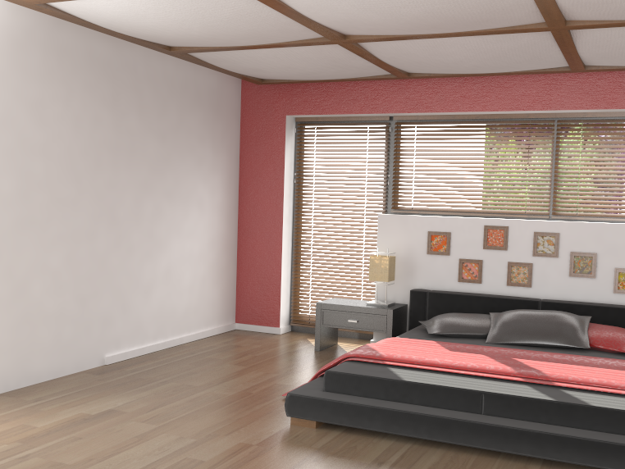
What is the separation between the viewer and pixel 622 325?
547 cm

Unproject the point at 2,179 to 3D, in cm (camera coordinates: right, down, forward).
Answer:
(-193, -34, 461)

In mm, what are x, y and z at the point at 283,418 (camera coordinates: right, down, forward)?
(-172, 1089, 4278)

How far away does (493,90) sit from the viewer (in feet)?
20.1

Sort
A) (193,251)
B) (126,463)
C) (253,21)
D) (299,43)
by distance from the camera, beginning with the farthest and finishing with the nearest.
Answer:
(193,251) > (299,43) > (253,21) > (126,463)

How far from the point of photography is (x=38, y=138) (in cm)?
486

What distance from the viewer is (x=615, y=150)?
19.4ft

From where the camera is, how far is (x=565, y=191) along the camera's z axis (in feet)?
19.9

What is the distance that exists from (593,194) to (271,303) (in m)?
3.10

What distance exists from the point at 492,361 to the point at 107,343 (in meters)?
2.90

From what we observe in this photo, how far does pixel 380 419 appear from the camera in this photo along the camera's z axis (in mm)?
3900

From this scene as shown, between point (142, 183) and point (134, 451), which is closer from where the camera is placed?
point (134, 451)

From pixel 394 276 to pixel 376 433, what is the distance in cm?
252

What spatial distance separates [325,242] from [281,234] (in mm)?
425

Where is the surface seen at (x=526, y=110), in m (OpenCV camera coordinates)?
(1.78, -1.03, 6.01)

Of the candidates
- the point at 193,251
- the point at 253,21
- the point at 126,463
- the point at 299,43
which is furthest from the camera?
the point at 193,251

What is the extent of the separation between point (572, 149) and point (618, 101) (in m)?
0.54

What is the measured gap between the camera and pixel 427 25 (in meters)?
4.23

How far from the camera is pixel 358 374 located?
4134 mm

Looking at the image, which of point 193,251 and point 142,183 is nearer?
point 142,183

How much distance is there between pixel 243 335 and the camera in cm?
690

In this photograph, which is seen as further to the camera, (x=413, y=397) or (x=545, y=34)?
(x=545, y=34)

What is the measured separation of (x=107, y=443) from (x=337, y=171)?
151 inches
